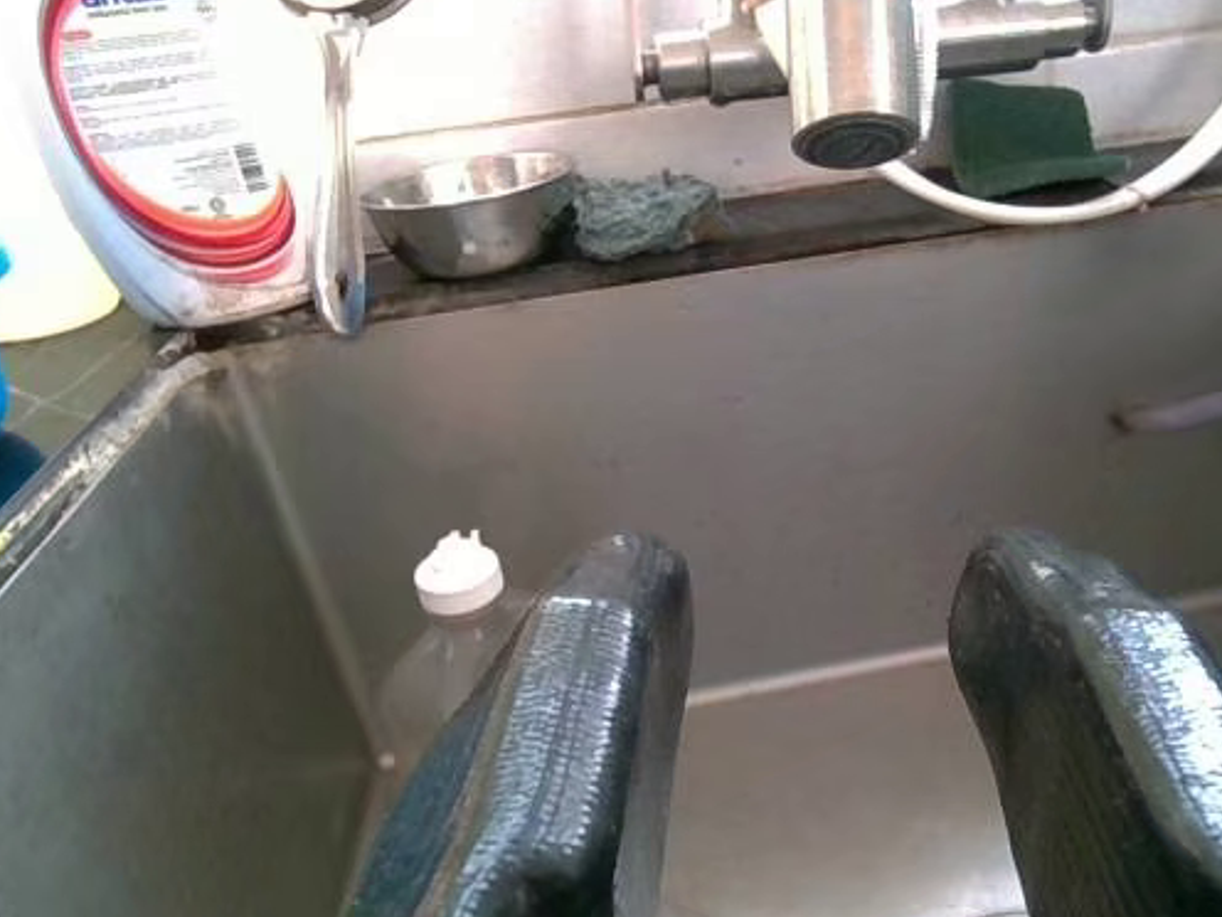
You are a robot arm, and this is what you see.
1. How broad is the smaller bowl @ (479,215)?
7.4 centimeters
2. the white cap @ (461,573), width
3.0 centimeters
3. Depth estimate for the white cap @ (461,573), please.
33.5 centimeters
